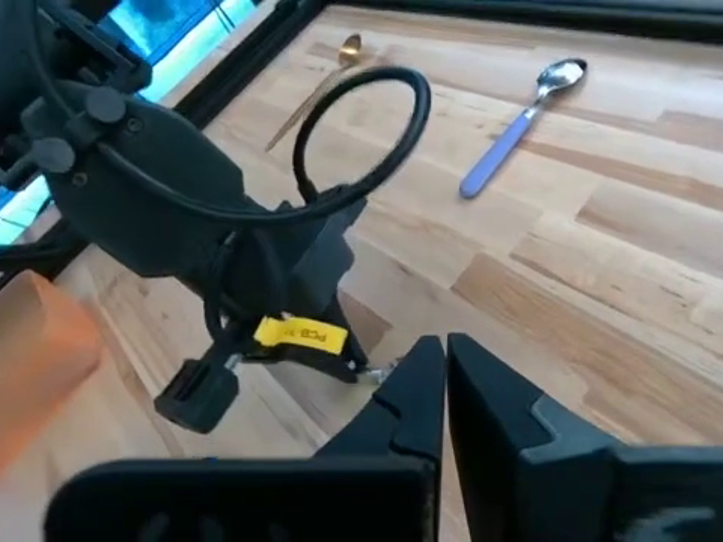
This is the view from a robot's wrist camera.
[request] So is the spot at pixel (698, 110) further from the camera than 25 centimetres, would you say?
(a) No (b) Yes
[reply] (b)
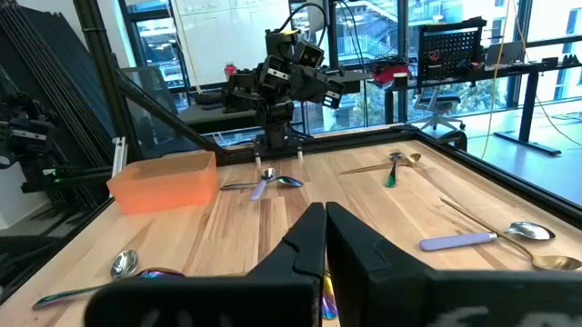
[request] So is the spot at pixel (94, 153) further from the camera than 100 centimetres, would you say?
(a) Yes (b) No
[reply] (a)
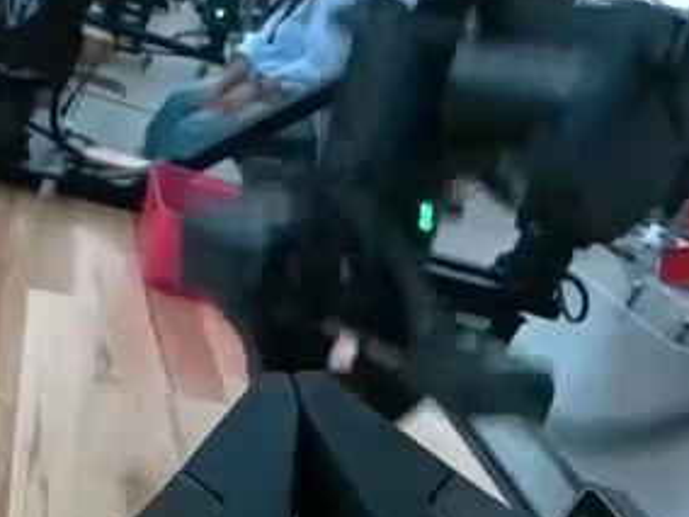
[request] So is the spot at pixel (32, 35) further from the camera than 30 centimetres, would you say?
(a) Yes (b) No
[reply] (a)
